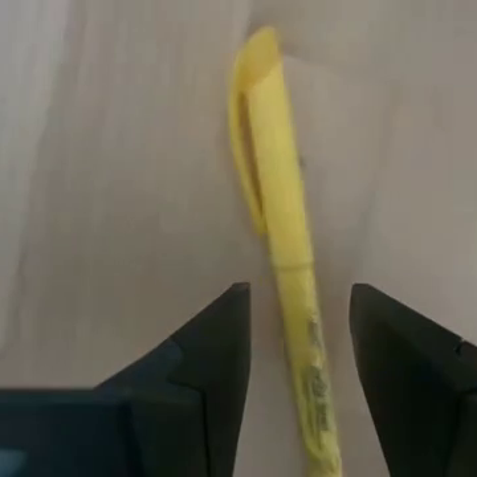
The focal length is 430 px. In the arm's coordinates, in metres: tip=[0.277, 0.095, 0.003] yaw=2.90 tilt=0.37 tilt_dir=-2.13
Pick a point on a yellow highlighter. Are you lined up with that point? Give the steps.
Yellow highlighter: at (288, 270)
Where the gripper would land: (296, 304)
Gap right in the picture: about -0.002 m
Gap up in the picture: about 0.010 m
Picture right, in the arm's axes = (cos(yaw), sin(yaw)) = (cos(2.90), sin(2.90)) = (-0.971, 0.239)
Picture up, in the arm's axes = (-sin(yaw), cos(yaw)) = (-0.239, -0.971)
Move = gap right * picture right + gap up * picture up = -0.002 * (-0.971, 0.239) + 0.010 * (-0.239, -0.971) = (0.000, -0.010) m
Goal = tip + move = (0.277, 0.095) + (0.000, -0.010) = (0.277, 0.085) m
Length of the move = sqrt(0.000^2 + (-0.010)^2) = 0.010 m
Lined up (within 0.02 m)? 0.010 < 0.02, so yes
